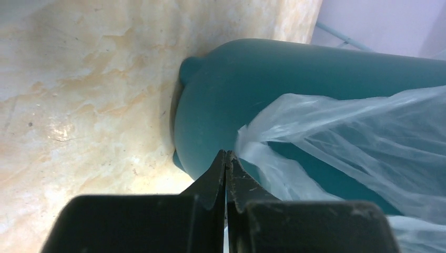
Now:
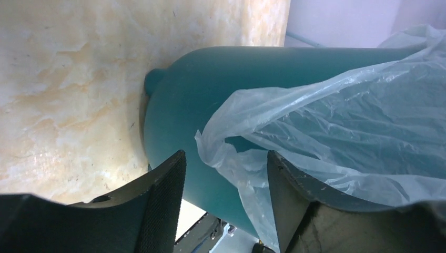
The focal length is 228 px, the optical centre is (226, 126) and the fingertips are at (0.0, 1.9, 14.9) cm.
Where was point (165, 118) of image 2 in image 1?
[200, 111]
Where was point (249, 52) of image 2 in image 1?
[293, 49]
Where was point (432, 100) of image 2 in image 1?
out of view
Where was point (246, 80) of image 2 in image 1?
[293, 81]
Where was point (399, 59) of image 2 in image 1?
out of view
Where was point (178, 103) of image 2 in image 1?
[216, 96]
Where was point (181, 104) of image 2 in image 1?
[220, 99]
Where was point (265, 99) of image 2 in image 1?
[318, 108]
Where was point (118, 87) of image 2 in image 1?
[155, 74]
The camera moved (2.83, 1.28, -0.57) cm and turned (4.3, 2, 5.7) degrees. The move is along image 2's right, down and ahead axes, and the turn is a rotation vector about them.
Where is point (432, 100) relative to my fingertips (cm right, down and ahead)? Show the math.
Match in image 1: out of view, so can't triangulate
Estimated depth ≈ 13.8 cm
Right of the camera = (x - centre x) · depth / focal length = (432 - 226) · 13.8 / 228 = 12.5 cm
Down from the camera = (y - centre y) · depth / focal length = (100 - 126) · 13.8 / 228 = -1.6 cm
From the fingertips = (right, down, depth) - fingertips = (12.5, -1.6, 13.8) - (0.0, 1.9, 14.9) = (12.5, -3.5, -1.1) cm
Between the fingers? no
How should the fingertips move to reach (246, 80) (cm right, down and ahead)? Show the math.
Match in image 1: (293, 81)
Lens distortion: small
Without the rotation = (293, 81) rotated by (-4.3, -2, -5.7) degrees = (280, 93)
Shift in x = 280 - 246 = 34 px
Pixels from centre = 280 - 226 = 54 px
Depth = (focal length · move right - pixels from centre · move ahead) / shift = (228 · 2.83 - 54 · (-0.57)) / 34 = (645.24 - (-30.78)) / 34 = 676.02 / 34 = 19.9 cm
Right of the camera = (x - centre x) · depth / focal length = (246 - 226) · 19.9 / 228 = 1.7 cm
Down from the camera = (y - centre y) · depth / focal length = (80 - 126) · 19.9 / 228 = -4.0 cm
From the fingertips = (right, down, depth) - fingertips = (1.7, -4.0, 19.9) - (0.0, 1.9, 14.9) = (1.7, -5.9, 5.0) cm
Between the fingers? no
